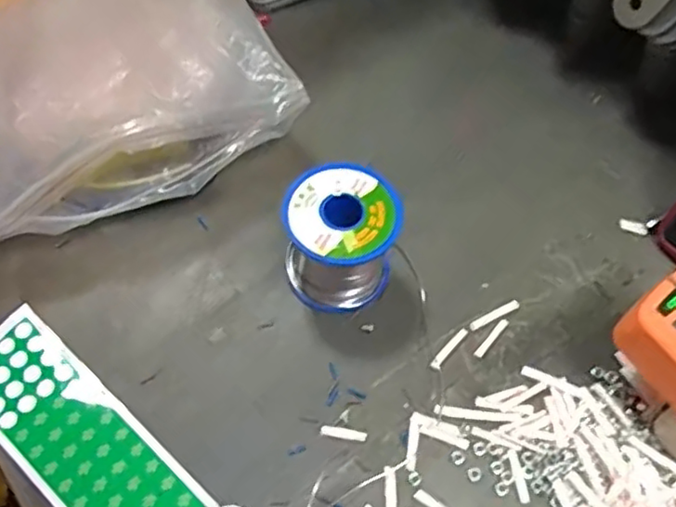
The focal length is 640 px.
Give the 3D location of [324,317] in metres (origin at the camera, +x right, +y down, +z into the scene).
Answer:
(-0.009, 0.040, 0.393)

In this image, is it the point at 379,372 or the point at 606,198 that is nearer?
the point at 379,372

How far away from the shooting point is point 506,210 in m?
0.443

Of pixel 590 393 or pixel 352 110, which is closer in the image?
pixel 590 393

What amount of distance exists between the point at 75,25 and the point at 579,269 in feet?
1.130

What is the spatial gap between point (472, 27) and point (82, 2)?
0.985 ft

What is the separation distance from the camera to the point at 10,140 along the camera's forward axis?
0.374 m

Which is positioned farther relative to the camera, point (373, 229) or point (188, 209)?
point (188, 209)

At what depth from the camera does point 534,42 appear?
52.7 centimetres

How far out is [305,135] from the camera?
1.472 feet

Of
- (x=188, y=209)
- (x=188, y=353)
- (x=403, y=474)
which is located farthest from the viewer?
(x=188, y=209)

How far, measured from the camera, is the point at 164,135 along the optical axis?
36.9cm

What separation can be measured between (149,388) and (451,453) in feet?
0.583

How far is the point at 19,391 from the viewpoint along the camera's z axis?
353mm

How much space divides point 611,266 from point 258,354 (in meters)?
0.233

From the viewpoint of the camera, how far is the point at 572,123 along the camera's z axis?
0.492 meters

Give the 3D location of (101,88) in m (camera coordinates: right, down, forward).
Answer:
(-0.142, -0.098, 0.381)

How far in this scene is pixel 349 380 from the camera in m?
0.370

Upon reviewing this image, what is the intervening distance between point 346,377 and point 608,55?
328 millimetres

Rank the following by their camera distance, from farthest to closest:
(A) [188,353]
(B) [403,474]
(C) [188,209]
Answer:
1. (C) [188,209]
2. (A) [188,353]
3. (B) [403,474]

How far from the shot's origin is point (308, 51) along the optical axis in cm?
47.6

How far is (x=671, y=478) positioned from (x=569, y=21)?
1.122 ft

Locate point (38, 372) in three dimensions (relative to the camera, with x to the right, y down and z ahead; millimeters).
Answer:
(-175, 70, 357)
